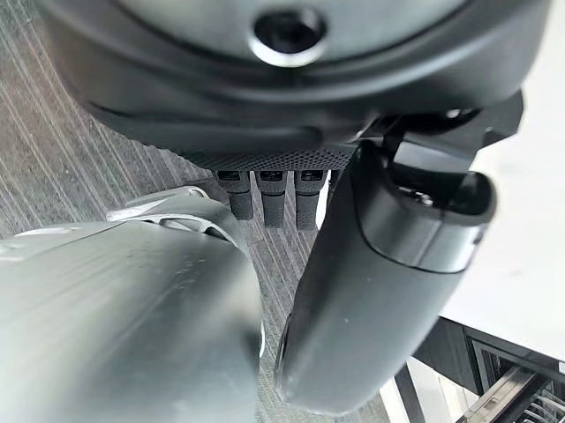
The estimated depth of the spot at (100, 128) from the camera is 50 cm.
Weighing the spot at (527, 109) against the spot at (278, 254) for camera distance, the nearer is the spot at (527, 109).
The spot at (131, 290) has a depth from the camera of 10 cm.
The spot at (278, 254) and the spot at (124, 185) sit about 35 cm from each other.
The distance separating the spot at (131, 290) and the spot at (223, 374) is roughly 4 cm.
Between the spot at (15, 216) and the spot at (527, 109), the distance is 74 cm.
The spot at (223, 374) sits 9 cm from the camera.
